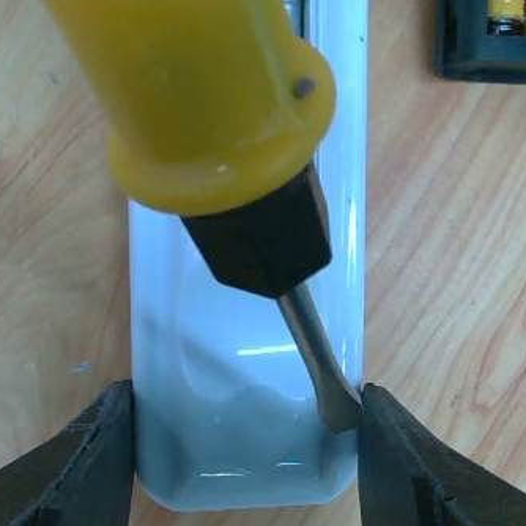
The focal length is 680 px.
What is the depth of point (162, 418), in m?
0.137
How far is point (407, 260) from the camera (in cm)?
16.0
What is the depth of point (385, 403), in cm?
13.3
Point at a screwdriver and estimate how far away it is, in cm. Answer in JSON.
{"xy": [211, 84], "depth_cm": 4.7}
